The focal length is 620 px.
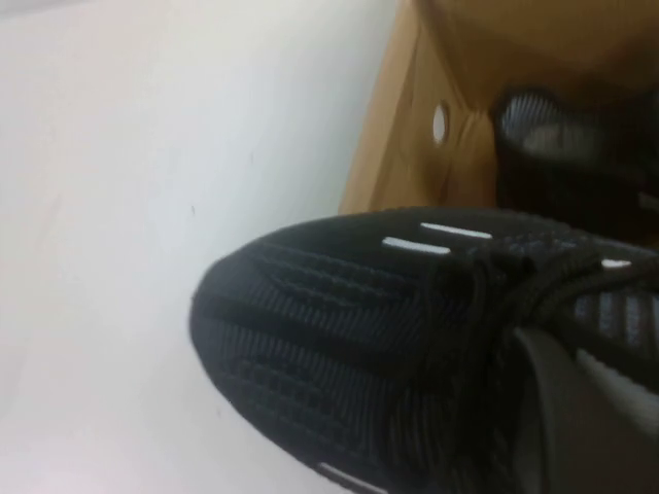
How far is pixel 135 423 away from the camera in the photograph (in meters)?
0.529

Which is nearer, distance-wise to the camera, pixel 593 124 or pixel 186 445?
pixel 593 124

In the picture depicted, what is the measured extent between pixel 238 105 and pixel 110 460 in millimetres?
346

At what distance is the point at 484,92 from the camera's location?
43.0 centimetres

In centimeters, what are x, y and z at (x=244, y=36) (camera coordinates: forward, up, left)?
(64.6, 22.6, 7.9)

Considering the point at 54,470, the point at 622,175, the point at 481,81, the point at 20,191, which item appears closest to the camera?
the point at 622,175

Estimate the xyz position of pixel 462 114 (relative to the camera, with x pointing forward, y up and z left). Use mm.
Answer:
(455, 102, -104)

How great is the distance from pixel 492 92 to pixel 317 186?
6.63 inches

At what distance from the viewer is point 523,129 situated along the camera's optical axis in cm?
33.4

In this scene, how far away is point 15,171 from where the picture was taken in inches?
29.47

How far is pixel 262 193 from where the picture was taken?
0.558m

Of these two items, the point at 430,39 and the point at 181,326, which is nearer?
the point at 430,39

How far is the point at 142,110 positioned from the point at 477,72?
0.402 metres

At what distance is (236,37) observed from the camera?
2.139 feet

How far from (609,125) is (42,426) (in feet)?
1.739

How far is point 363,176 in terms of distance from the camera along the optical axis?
0.365m

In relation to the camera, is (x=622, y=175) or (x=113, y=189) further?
(x=113, y=189)

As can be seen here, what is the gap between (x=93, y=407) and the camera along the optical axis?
0.557m

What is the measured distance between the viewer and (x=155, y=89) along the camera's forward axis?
68.2 cm

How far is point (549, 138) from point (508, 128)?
0.074 ft

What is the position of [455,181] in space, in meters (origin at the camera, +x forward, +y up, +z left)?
(0.450, 0.053, -0.098)

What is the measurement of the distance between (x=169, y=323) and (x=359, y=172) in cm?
26.7

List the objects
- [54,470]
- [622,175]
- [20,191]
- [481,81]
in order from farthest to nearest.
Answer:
[20,191] → [54,470] → [481,81] → [622,175]
